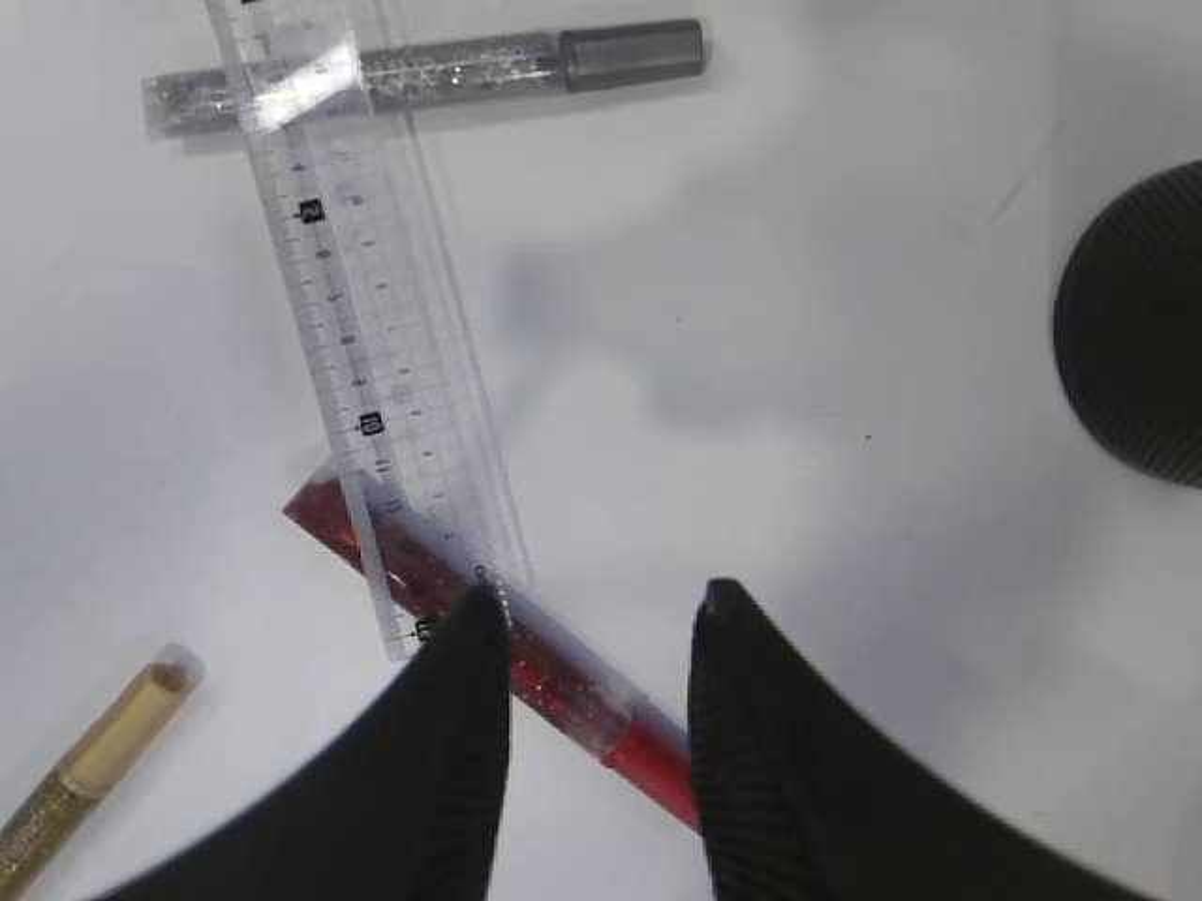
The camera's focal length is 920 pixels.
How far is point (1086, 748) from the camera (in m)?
0.23
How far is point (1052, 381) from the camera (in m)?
0.23
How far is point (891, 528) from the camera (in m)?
0.23
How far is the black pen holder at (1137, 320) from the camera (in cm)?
22.2
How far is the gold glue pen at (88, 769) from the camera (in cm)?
21.5
